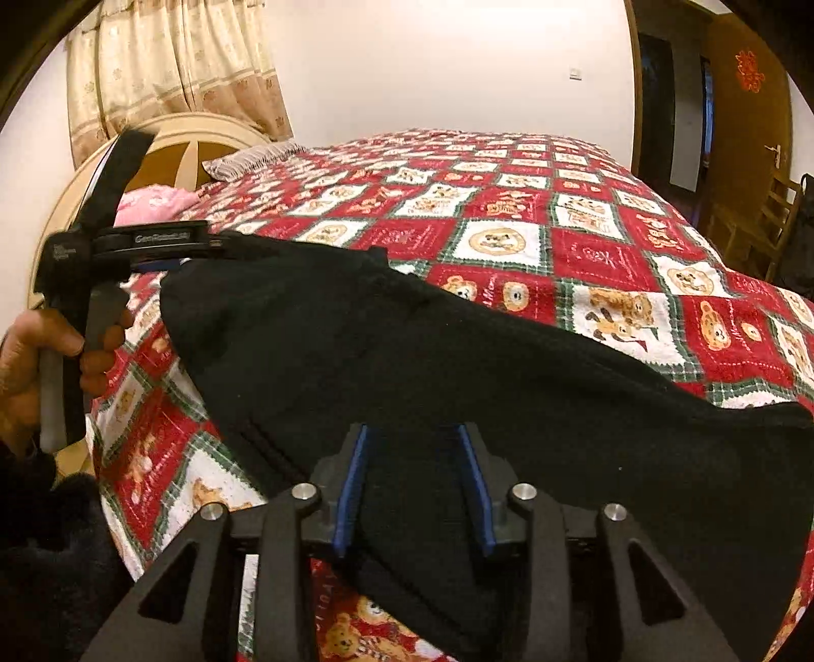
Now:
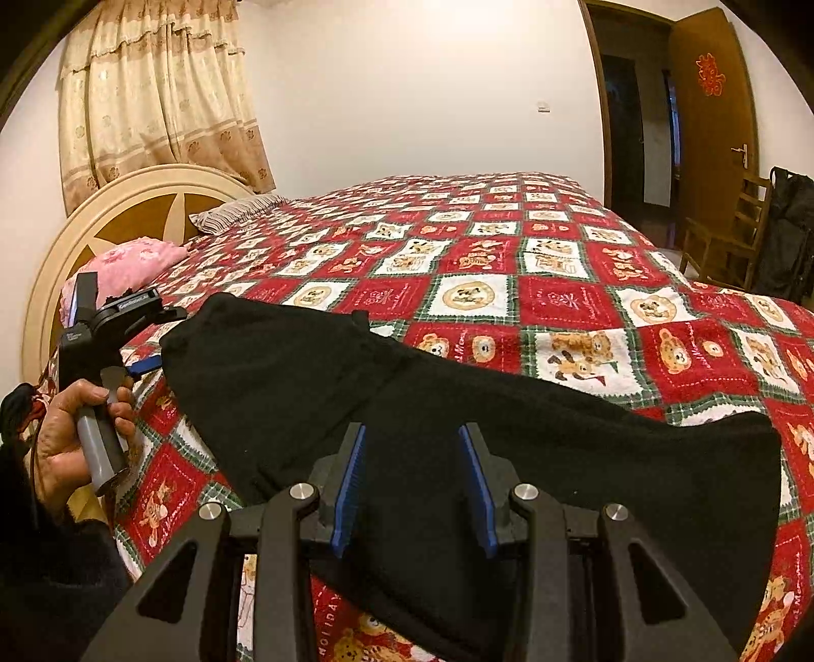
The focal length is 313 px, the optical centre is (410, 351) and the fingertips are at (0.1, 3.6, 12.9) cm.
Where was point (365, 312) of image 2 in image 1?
[383, 249]
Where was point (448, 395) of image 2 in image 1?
[473, 339]
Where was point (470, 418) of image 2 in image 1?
[495, 370]
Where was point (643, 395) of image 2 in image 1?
[685, 368]
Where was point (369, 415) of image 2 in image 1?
[381, 357]
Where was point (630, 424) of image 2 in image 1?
[675, 399]
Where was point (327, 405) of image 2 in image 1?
[333, 344]
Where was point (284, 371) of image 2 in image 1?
[289, 310]
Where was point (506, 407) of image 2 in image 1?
[542, 359]
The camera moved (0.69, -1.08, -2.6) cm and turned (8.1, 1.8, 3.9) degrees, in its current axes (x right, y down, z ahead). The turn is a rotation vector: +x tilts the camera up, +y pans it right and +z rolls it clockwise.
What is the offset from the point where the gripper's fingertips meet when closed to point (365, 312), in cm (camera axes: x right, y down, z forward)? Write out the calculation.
Same point in image 1: (383, 249)
Lens distortion: too large to triangulate
Depth by eye: about 27.4 cm
Right of the camera = (x - centre x) * depth / focal length = (365 - 410) * 27.4 / 313 = -3.9 cm
Down from the camera = (y - centre y) * depth / focal length = (312 - 351) * 27.4 / 313 = -3.4 cm
From the fingertips = (right, down, depth) - fingertips = (-3.9, -3.4, 27.4) - (0.1, 3.6, 12.9) = (-4.0, -7.0, 14.5) cm
If I closed now, would that point be between the fingertips? no
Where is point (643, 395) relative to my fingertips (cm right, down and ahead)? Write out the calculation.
Same point in image 1: (685, 368)
Lens distortion: too large to triangulate
Depth by eye: about 15.5 cm
Right of the camera: about 14.6 cm
Down from the camera: about 2.8 cm
From the fingertips = (right, down, depth) - fingertips = (14.6, 2.8, 15.5) - (0.1, 3.6, 12.9) = (14.5, -0.8, 2.6) cm
If I closed now, would that point be between the fingertips? no
